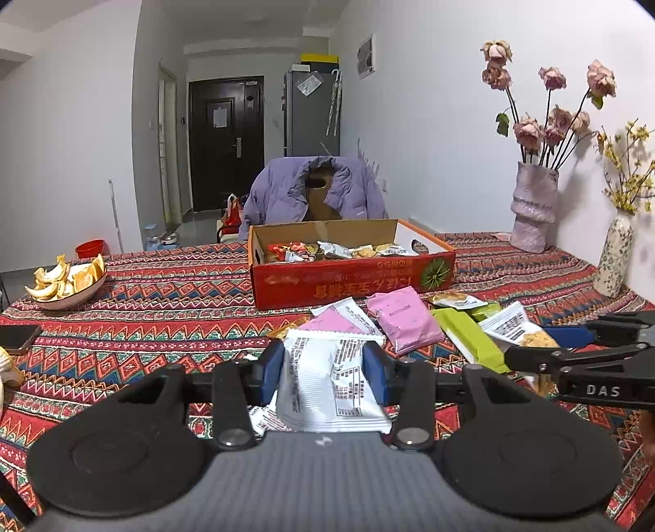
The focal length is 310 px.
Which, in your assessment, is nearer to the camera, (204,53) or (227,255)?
(227,255)

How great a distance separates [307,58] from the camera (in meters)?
2.699

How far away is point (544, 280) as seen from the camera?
0.531 meters

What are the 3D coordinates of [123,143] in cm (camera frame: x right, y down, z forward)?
(-177.6, -113.9, 208.9)

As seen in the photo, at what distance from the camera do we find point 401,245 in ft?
2.163

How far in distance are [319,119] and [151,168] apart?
183.2 cm

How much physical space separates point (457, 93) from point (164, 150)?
344.9cm

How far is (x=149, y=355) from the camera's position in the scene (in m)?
0.323

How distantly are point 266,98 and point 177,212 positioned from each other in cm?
219.8

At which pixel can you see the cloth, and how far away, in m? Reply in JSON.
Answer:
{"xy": [164, 303], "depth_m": 0.442}

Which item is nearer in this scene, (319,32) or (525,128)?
(525,128)

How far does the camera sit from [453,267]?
0.481 m

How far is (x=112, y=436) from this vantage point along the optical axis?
4.8 cm

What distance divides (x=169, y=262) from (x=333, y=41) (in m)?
3.498

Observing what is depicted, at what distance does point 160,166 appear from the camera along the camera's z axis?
10.037 ft

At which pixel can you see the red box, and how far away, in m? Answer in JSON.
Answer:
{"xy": [352, 282], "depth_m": 0.447}

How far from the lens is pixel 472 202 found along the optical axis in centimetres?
114.5

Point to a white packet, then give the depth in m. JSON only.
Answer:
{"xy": [328, 385], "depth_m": 0.134}

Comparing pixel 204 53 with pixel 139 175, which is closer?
pixel 139 175

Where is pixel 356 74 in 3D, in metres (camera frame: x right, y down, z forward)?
(0.277, -1.727, 2.257)
